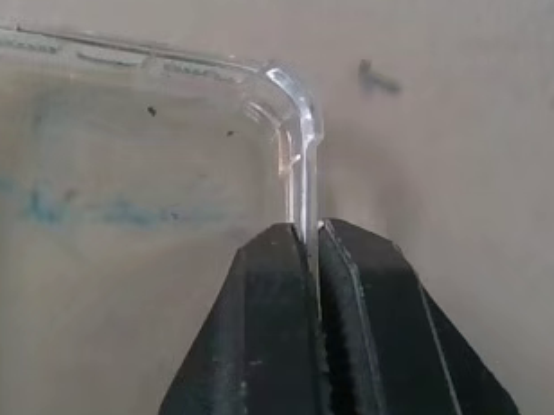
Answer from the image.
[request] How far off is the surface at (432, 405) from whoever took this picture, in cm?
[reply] 6.3 centimeters
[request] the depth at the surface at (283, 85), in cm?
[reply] 11.6 centimeters
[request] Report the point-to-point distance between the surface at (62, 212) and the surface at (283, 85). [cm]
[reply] 4.0 centimeters
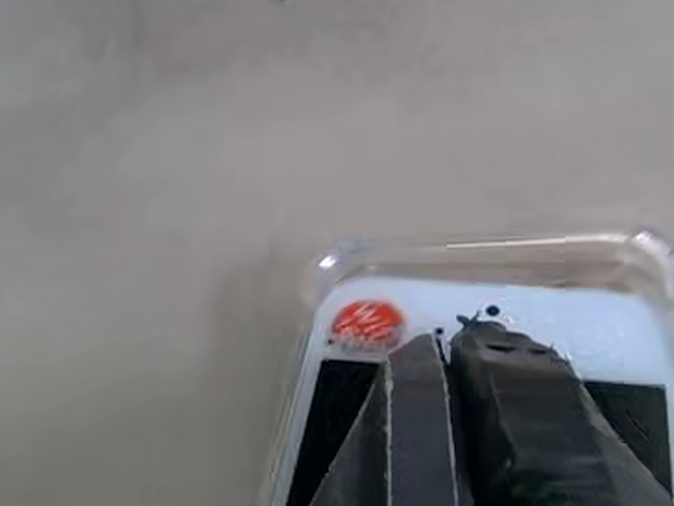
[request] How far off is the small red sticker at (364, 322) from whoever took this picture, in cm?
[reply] 11.5 centimeters
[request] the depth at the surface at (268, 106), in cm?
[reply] 15.4 centimeters
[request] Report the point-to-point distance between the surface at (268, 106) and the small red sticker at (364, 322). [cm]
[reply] 5.9 centimeters
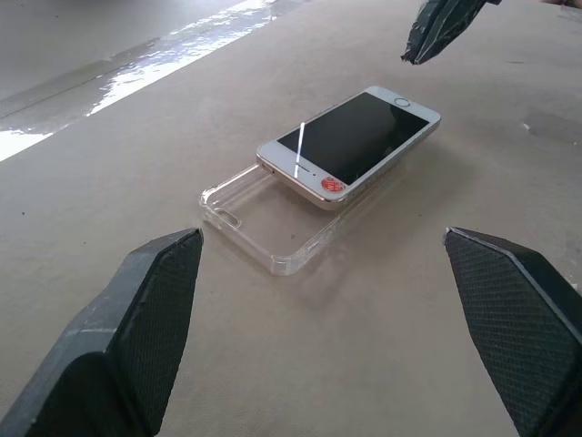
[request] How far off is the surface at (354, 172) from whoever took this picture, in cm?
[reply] 18.1 centimeters
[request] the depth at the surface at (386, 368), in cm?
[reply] 12.7 centimeters
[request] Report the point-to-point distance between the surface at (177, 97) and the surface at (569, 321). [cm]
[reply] 24.1 centimeters
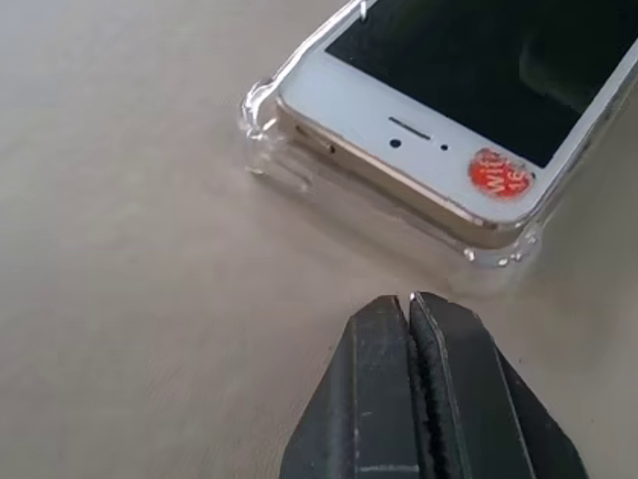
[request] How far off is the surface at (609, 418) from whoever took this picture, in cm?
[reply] 9.5 centimeters
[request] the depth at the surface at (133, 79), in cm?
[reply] 12.8 centimeters
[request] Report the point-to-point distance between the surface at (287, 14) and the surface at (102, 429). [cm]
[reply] 9.8 centimeters
